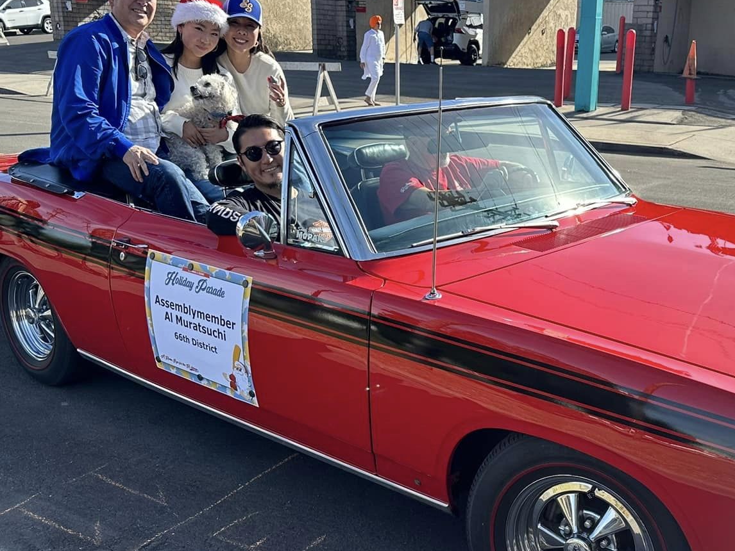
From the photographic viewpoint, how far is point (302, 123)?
343 cm

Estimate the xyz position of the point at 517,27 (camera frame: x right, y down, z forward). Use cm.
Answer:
(488, -801, 2918)

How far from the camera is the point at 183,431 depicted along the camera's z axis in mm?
4347

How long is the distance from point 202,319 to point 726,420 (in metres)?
2.12

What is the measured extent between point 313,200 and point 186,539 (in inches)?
52.7

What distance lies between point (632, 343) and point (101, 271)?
2.50 m

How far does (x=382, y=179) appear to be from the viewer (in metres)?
3.40

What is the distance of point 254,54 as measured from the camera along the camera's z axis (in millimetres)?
5318

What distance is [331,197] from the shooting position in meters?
3.28

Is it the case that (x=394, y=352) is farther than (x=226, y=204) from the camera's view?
No

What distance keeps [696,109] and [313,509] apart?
1587cm

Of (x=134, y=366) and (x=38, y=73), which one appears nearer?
(x=134, y=366)

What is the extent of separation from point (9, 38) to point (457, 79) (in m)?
24.0

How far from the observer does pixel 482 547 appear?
9.17 feet

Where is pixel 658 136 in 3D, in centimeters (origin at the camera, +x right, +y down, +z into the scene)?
(470, -225, 1432)

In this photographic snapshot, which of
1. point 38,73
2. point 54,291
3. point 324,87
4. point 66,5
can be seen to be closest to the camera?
point 54,291

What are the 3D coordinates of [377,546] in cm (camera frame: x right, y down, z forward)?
(4, 100, 333)

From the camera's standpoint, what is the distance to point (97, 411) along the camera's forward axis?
15.1 ft

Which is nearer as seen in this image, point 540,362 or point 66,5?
point 540,362

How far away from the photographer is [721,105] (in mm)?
18253

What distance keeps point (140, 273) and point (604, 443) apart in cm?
221

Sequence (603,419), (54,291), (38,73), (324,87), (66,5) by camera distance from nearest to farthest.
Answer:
(603,419) → (54,291) → (324,87) → (38,73) → (66,5)

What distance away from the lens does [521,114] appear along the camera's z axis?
4.02 m
